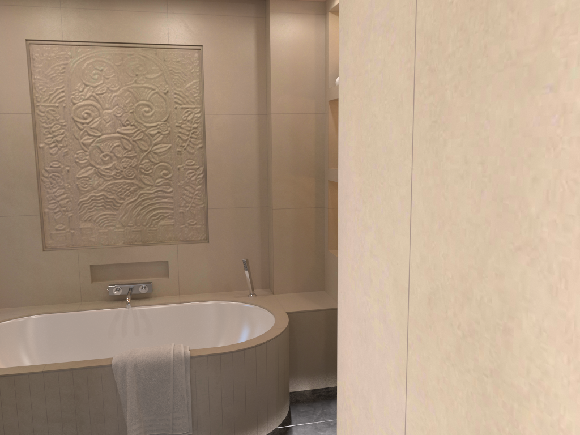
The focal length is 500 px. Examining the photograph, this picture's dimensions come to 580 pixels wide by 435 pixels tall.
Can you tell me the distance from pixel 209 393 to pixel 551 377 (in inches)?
97.0

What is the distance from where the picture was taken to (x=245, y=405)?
8.62 ft

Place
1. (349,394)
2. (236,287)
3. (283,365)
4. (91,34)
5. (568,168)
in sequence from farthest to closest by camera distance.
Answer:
(236,287)
(91,34)
(283,365)
(349,394)
(568,168)

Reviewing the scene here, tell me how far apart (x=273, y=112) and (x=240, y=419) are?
1.89 metres

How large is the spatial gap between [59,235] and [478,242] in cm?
338

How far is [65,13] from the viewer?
310 cm

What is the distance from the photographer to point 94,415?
95.5 inches

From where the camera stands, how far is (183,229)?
11.4ft

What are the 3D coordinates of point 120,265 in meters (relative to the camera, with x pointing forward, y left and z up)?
(3.43, 1.16, -0.33)

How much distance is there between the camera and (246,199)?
352 cm

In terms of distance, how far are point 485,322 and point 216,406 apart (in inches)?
96.4

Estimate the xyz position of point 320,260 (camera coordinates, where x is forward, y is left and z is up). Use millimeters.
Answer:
(3545, -214, -302)

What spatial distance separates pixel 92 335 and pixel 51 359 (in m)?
0.27

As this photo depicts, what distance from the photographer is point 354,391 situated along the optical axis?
2.01 ft

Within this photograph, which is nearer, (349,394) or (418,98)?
(418,98)

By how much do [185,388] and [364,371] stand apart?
6.85ft

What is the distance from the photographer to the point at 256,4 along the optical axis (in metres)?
3.35

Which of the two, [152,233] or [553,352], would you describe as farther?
[152,233]

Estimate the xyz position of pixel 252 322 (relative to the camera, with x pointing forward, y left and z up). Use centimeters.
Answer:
(329, 24, -69)

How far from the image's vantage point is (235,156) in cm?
346

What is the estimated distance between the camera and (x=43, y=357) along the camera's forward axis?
3108 mm

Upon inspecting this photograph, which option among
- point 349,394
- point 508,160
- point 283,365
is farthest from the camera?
point 283,365

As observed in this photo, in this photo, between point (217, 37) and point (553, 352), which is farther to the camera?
point (217, 37)
